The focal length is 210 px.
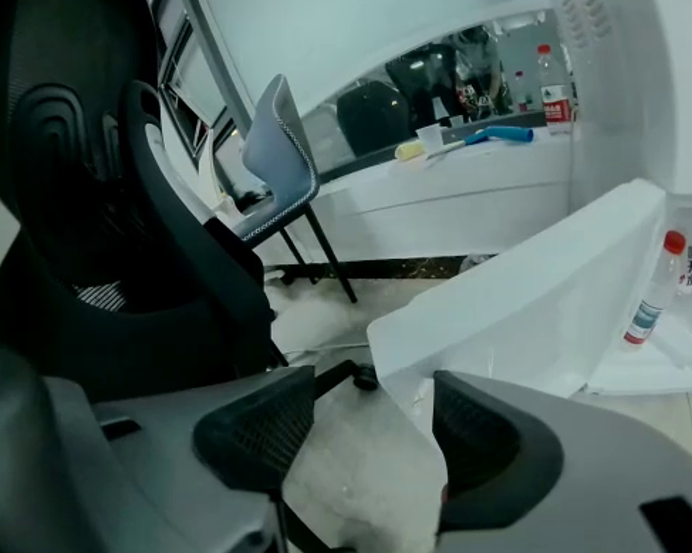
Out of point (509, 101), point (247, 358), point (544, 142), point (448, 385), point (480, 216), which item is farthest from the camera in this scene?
point (509, 101)

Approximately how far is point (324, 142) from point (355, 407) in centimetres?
130.4

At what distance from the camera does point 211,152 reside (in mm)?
775

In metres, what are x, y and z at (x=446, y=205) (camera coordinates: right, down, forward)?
(0.269, -0.193, 0.518)

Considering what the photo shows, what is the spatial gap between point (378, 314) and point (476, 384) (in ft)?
2.099

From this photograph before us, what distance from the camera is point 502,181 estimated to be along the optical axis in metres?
0.395

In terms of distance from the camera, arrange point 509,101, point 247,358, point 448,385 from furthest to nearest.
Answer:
point 509,101, point 247,358, point 448,385

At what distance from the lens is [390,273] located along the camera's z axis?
2.653 feet

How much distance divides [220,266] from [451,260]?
616 millimetres

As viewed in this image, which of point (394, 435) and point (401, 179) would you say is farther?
point (401, 179)

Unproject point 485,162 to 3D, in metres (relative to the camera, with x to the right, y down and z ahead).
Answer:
(0.317, -0.266, 0.395)

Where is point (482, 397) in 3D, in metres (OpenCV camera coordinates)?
(0.043, 0.041, 0.057)

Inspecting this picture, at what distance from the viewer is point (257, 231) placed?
0.535m

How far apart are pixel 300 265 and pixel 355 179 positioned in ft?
1.658

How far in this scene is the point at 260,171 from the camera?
2.544ft

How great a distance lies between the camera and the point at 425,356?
0.091 meters

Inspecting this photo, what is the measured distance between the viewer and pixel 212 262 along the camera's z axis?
0.688 feet

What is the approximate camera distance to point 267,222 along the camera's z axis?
1.798ft

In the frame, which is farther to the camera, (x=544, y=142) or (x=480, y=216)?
(x=480, y=216)

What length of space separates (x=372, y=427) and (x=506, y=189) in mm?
635

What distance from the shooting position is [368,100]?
880mm

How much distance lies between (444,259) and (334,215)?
41.6 cm

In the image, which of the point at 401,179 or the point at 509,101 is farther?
the point at 509,101
